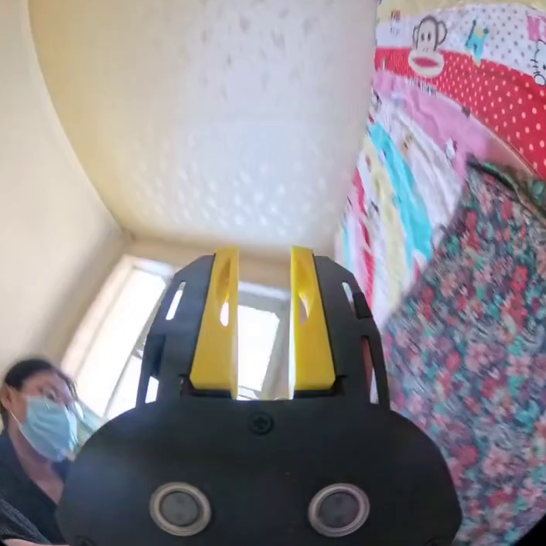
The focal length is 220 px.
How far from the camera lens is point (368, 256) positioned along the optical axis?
2.458ft

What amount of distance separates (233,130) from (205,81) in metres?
0.31

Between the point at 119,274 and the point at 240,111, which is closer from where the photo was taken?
the point at 240,111

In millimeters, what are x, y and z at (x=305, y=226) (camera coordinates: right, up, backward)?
(234, 322, -1499)

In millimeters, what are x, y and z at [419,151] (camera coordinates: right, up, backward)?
(350, 274, -392)

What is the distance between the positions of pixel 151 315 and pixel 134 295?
0.37 meters

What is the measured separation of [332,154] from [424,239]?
2.790 ft

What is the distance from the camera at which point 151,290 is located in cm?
205.7

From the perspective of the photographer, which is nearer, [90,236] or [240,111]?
[240,111]

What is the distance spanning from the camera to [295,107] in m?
0.84

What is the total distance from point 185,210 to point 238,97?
1.04m

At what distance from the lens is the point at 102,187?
5.251ft

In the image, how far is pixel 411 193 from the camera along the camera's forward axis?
0.43 metres

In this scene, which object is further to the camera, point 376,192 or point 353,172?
point 353,172

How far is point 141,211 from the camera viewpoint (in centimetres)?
178.2

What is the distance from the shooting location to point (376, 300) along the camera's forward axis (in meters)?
0.58

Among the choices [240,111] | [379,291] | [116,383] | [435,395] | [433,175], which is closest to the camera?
[435,395]

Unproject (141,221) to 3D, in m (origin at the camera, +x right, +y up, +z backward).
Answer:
(-1.353, 0.513, -1.928)

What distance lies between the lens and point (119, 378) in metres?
1.55

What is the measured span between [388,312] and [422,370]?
0.21 meters

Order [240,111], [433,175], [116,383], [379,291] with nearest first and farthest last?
1. [433,175]
2. [379,291]
3. [240,111]
4. [116,383]

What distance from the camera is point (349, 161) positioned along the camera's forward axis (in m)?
1.01

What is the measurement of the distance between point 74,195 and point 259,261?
1.93 meters
